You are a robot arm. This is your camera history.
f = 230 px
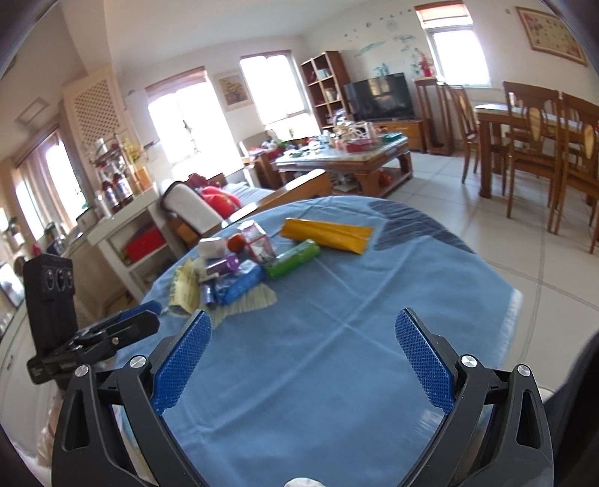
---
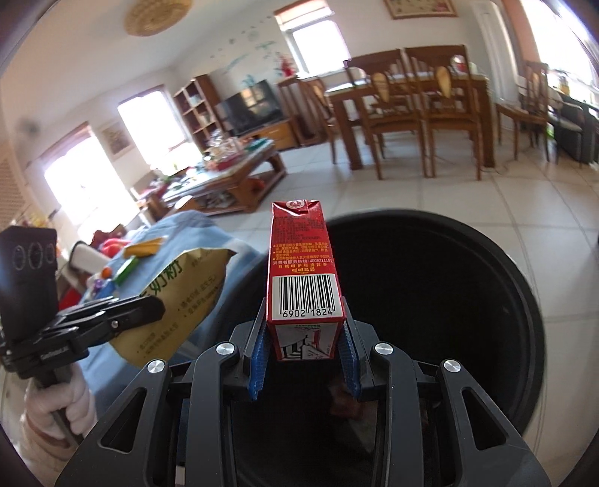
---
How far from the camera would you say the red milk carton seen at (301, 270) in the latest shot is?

roughly 0.1 m

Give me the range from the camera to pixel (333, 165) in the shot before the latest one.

roughly 2.0 m

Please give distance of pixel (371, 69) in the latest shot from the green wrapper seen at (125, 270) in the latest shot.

roughly 1.7 m

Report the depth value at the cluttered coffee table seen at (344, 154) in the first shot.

roughly 1.9 m

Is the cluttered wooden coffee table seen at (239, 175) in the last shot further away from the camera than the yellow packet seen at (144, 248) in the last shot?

yes

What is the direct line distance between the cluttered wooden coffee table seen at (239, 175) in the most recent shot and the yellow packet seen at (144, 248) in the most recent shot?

roughly 1.7 m

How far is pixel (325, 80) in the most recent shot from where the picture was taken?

roughly 2.8 m

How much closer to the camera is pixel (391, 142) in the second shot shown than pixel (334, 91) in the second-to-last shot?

1.2 m

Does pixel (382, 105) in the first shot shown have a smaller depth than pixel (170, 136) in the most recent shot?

yes

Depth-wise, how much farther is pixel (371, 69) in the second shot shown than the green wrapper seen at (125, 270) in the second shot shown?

roughly 0.7 m

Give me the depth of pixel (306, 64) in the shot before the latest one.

roughly 3.5 m

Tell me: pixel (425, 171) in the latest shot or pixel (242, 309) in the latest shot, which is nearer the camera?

pixel (242, 309) in the latest shot

